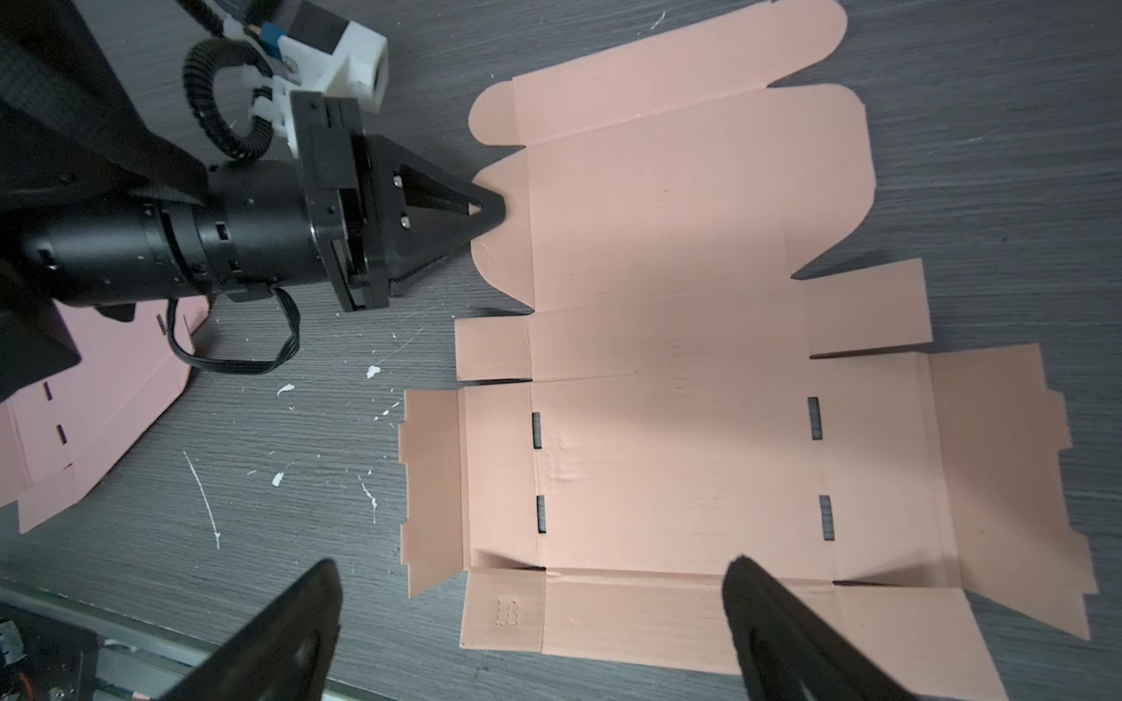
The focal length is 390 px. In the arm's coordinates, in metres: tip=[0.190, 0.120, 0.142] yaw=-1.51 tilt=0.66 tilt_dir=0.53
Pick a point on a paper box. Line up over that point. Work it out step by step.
Paper box: at (695, 444)
Going straight down, the gripper lands at: (609, 476)
Gap right in the image ≈ 0.046 m
Gap up in the image ≈ 0.018 m
Image right, in the arm's axes = (cos(yaw), sin(yaw)) = (cos(-1.51), sin(-1.51)) = (0.061, -0.998)
Image up, in the arm's axes = (-sin(yaw), cos(yaw)) = (0.998, 0.061)
Move = gap right × image right + gap up × image up = 0.046 × (0.061, -0.998) + 0.018 × (0.998, 0.061) = (0.021, -0.045) m
Target = tip + move = (0.190, 0.120) + (0.021, -0.045) = (0.211, 0.075) m
Length of the move = √(0.021² + (-0.045)²) = 0.050 m
Lined up before the move (within 0.02 m)? 0.050 ≥ 0.02, so no
